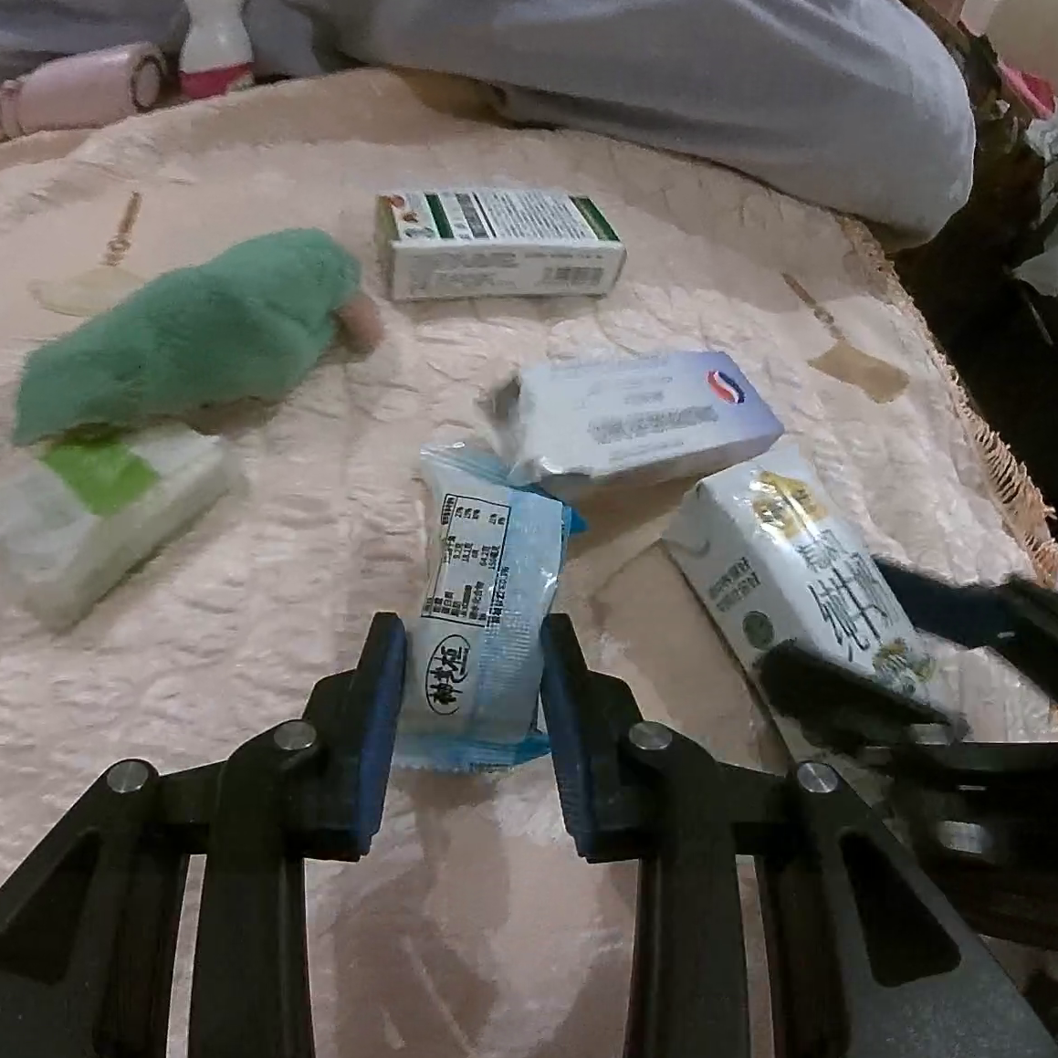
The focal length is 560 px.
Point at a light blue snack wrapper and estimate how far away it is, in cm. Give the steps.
Position in the image: (487, 623)
Endpoints: (426, 590), (552, 600)
Size in pixels = sqrt((552 - 426)^2 + (600 - 590)^2) = 126 px
Actual size: about 2.8 cm
Distance from the camera = focal length * actual size / size in pixels = 560 * 2.8 / 126 = 12.4 cm
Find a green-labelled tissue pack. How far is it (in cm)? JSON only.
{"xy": [99, 523], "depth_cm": 13.5}
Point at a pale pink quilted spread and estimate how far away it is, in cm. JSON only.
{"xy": [257, 663], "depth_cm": 13.9}
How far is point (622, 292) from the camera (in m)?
0.248
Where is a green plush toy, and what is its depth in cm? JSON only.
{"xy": [195, 340], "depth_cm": 15.1}
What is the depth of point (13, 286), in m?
0.191
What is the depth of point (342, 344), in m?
0.207
